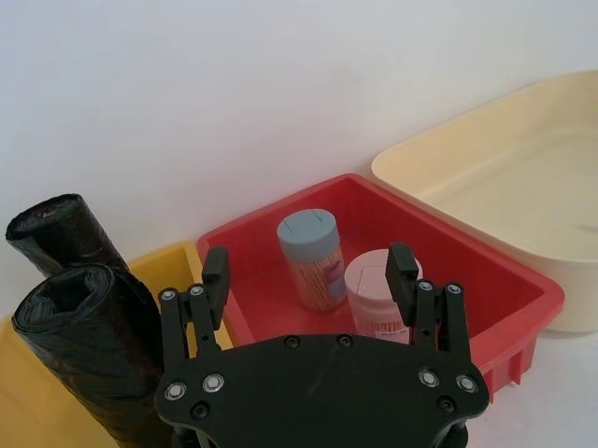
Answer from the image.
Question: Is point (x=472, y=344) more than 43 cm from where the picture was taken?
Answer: no

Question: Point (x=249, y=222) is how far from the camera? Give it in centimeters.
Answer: 37.7 cm

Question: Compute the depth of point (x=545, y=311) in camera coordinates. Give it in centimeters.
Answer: 21.3 cm

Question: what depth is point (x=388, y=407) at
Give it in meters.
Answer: 0.098 m

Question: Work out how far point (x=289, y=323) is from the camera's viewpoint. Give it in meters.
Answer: 0.338 m

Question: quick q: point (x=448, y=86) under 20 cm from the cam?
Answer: no

